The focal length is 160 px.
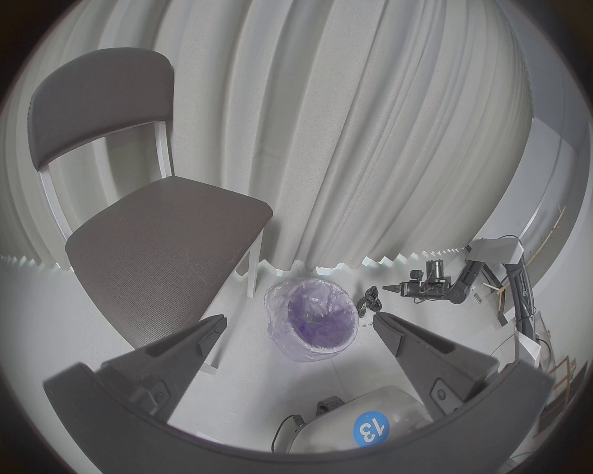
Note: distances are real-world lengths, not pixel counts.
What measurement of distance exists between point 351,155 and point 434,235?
109.8 cm

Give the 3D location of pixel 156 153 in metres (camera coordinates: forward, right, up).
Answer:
(0.360, -0.427, 0.261)

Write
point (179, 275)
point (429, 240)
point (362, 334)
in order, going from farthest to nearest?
point (429, 240), point (362, 334), point (179, 275)

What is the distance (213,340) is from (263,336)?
560 mm

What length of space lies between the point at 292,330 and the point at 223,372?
1.038ft

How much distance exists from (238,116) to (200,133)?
0.395ft

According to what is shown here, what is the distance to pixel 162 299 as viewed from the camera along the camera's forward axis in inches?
6.32

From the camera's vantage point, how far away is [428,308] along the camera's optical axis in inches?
32.84

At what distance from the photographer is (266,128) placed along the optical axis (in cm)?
34.8

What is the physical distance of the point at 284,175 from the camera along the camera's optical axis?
525 mm

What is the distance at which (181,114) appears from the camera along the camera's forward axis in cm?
30.5

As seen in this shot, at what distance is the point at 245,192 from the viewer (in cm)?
43.7

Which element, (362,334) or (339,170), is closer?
(339,170)

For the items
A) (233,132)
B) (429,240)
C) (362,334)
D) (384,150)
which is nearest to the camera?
(233,132)

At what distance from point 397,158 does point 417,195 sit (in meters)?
0.317

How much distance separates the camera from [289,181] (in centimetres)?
53.1

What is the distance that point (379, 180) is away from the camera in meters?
0.556

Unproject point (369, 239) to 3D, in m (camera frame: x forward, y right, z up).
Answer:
(0.791, 0.386, -0.004)

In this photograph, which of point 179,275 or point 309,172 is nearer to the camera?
point 179,275

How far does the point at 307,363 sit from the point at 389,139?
846 millimetres

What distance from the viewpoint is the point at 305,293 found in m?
0.510

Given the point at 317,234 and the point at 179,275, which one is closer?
the point at 179,275

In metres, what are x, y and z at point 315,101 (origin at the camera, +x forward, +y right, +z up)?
(0.367, 0.056, 0.385)
